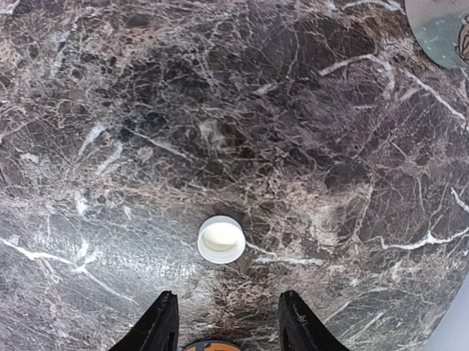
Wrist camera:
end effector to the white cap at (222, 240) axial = 0.047 m
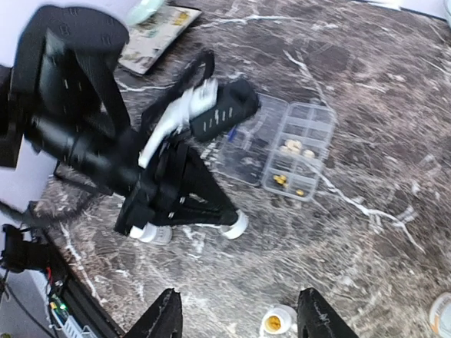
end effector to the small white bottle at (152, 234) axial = 0.197 m
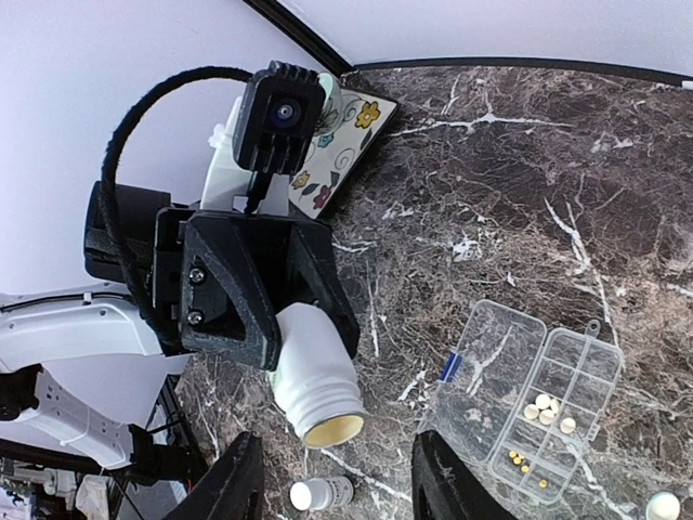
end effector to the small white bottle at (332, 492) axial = 0.123 m
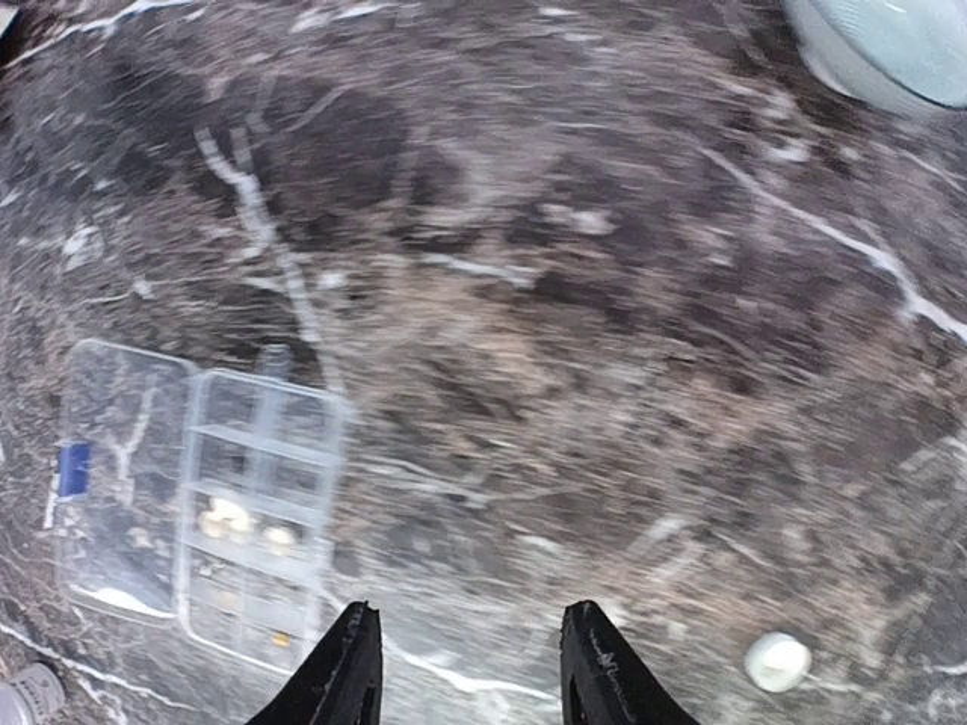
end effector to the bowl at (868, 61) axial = 0.114 m
